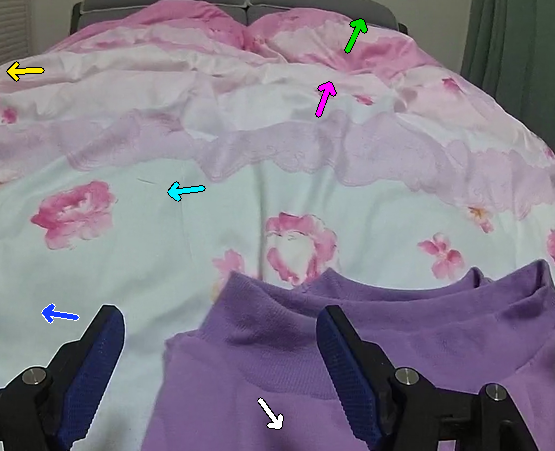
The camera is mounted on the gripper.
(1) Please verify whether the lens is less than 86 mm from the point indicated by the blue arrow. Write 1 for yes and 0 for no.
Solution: 0
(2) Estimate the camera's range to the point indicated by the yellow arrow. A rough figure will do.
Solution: The camera is 467 mm from the point indicated by the yellow arrow.
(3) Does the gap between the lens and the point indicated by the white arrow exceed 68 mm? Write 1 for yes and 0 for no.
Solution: 1
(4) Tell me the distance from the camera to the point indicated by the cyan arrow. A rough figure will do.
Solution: It's 268 mm away.
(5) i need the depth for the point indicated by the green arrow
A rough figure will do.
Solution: 1552 mm, roughly.
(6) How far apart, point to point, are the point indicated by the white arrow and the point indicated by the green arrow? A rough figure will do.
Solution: Roughly 1916 mm.
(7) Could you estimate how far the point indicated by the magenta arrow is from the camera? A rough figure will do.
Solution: The point indicated by the magenta arrow sits about 536 mm away.
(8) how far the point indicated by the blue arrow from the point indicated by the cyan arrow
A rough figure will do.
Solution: Straight line: 142 mm.
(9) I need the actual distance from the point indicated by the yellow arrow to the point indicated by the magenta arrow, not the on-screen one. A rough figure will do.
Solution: Around 644 mm, point to point.
